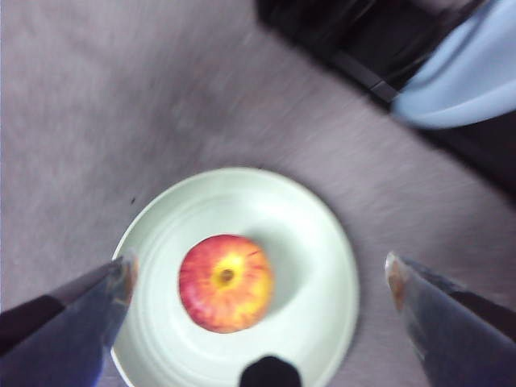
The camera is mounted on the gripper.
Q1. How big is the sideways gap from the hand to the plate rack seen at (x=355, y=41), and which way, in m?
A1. 0.088 to the right

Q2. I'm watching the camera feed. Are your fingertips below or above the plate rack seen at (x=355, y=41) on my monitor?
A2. below

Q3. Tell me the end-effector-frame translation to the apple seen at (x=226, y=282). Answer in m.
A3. 0.025 to the left, 0.072 down, 0.090 forward

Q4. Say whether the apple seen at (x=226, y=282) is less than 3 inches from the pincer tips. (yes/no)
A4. no

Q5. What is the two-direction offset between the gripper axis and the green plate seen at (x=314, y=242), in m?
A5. 0.043 to the right, 0.079 down

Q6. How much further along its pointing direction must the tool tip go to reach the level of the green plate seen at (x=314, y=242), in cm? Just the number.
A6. 15.7

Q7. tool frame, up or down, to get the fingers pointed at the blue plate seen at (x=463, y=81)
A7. up

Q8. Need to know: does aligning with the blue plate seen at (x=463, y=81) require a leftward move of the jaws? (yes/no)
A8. no

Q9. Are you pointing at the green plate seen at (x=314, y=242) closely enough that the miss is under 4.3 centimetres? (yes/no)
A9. no

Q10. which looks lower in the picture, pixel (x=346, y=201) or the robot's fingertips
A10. the robot's fingertips

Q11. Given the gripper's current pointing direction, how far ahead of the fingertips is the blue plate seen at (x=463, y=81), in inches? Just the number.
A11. 4.3

